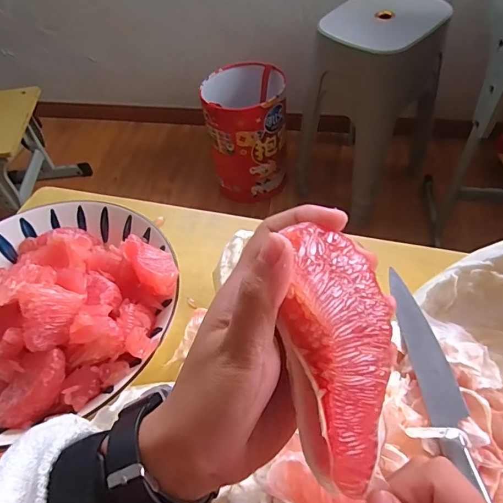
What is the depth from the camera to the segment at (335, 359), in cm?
18.9
